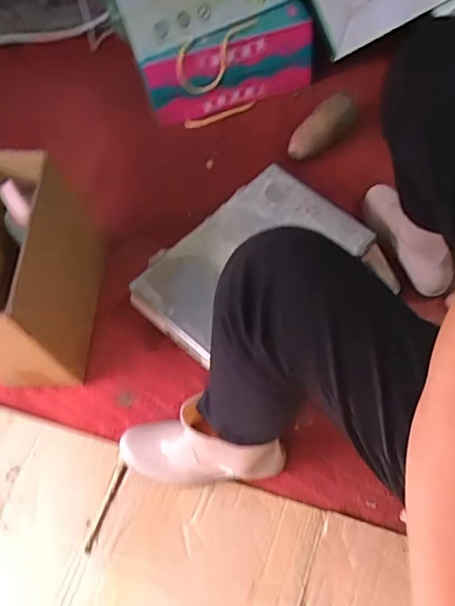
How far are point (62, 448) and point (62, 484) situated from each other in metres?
0.055

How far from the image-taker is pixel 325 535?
0.666 metres

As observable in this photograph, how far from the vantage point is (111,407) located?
81.7cm

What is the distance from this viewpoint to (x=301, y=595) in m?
0.626

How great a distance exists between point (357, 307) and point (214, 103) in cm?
79.3

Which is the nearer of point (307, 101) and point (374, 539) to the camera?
point (374, 539)

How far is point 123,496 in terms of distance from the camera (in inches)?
28.84

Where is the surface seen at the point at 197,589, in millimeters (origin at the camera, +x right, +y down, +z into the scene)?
(-40, 406, 660)

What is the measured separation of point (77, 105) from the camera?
1.214 meters

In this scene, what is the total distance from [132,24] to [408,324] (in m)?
0.765

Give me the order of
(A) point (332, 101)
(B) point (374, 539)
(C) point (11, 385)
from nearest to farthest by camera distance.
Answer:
(B) point (374, 539)
(C) point (11, 385)
(A) point (332, 101)

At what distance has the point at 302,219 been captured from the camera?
849mm

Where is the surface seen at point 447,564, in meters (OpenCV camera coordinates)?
(0.126, 0.150, 0.252)

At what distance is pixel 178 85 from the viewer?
104.4cm

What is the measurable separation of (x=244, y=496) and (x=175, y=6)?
0.843m

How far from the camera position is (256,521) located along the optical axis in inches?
27.66

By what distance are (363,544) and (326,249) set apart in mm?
458

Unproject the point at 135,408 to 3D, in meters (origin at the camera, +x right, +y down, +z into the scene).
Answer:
(-0.141, 0.176, 0.808)

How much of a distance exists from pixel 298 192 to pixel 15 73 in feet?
2.319

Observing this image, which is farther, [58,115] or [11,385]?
[58,115]

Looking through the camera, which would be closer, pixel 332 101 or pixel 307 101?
pixel 332 101

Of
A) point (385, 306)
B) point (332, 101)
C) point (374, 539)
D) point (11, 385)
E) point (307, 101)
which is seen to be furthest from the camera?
point (307, 101)

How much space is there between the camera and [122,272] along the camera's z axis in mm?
957
